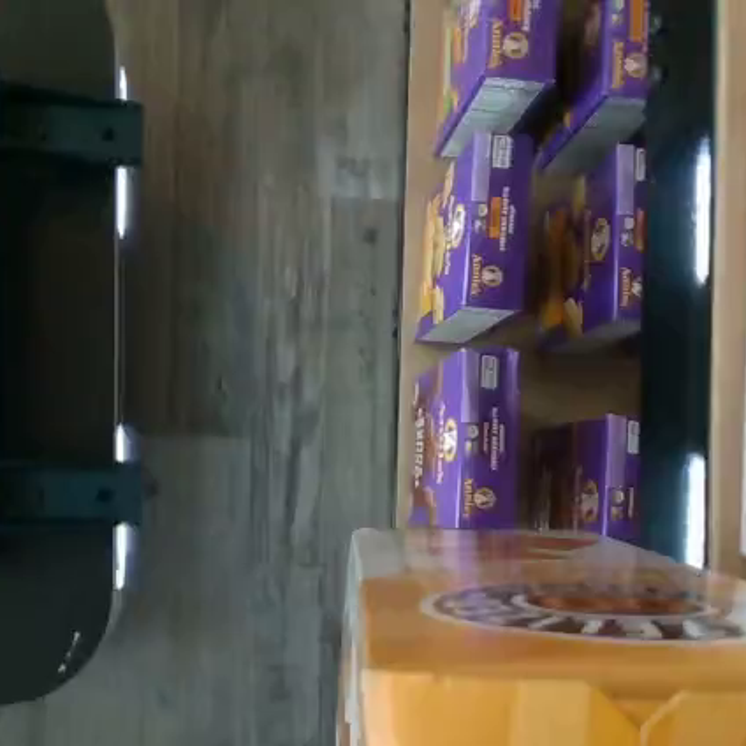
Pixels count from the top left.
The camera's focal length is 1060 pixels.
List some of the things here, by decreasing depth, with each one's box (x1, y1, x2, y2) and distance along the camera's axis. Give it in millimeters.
- purple cracker box: [540, 144, 647, 350]; 888 mm
- purple cracker box: [531, 413, 640, 542]; 871 mm
- purple cracker box: [538, 0, 649, 178]; 863 mm
- purple cracker box: [435, 0, 560, 157]; 839 mm
- purple cracker box: [417, 134, 533, 343]; 826 mm
- purple cracker box: [410, 348, 519, 530]; 819 mm

